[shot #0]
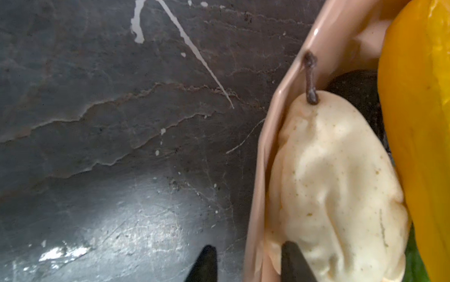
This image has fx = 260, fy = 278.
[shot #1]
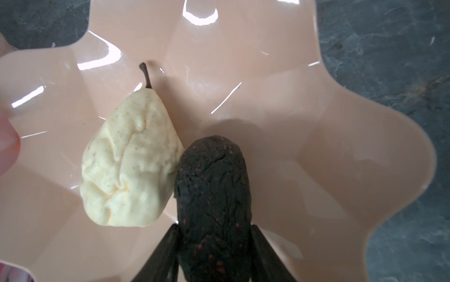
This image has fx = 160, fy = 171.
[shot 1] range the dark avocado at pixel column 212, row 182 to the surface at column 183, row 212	2.0 cm
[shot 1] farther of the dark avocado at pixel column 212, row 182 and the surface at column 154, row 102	The surface at column 154, row 102
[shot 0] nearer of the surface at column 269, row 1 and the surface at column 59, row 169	The surface at column 59, row 169
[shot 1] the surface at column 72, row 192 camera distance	13.3 cm
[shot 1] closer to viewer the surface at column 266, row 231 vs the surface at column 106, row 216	The surface at column 106, row 216
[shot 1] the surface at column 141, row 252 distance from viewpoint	14.5 cm
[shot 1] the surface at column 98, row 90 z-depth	14.1 cm
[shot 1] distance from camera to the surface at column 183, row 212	8.0 cm
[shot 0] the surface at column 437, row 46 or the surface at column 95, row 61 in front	The surface at column 437, row 46
